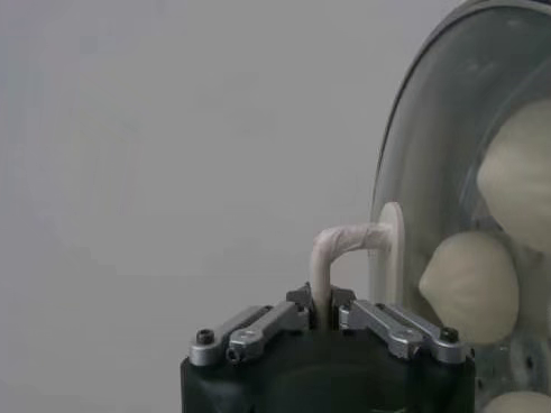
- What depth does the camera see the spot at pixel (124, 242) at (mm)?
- 469 mm
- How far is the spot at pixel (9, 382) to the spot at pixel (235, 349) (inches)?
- 19.1 in
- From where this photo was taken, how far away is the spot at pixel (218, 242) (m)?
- 0.475 m
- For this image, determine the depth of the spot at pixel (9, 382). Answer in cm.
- 47.9 cm
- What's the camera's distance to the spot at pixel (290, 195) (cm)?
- 47.6 cm
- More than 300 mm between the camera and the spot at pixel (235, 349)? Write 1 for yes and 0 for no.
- 0
